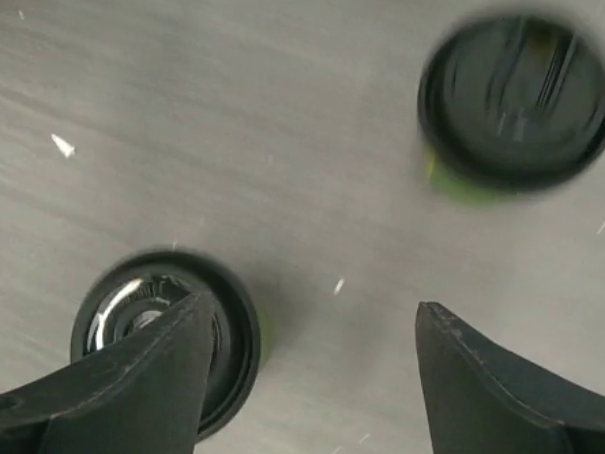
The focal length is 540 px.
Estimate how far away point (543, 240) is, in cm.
34.5
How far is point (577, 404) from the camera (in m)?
0.078
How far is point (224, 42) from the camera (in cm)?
38.0
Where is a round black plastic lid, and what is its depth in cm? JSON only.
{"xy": [518, 107], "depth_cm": 23.4}
